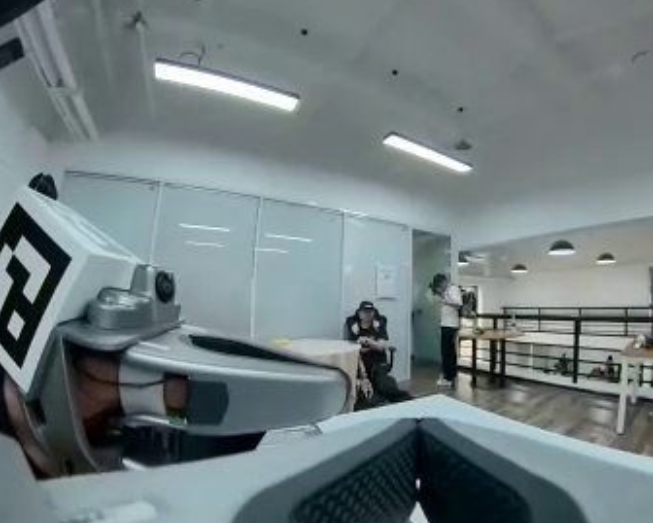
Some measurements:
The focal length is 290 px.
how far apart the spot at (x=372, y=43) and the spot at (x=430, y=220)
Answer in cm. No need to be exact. ~258cm.
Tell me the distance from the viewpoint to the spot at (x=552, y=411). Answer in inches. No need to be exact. ~81in.
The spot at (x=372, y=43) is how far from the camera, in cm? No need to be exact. ~239cm.
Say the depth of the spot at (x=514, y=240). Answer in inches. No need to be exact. ~135in.
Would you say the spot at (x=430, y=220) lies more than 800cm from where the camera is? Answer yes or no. No.
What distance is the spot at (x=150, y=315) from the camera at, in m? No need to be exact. ~0.15m.
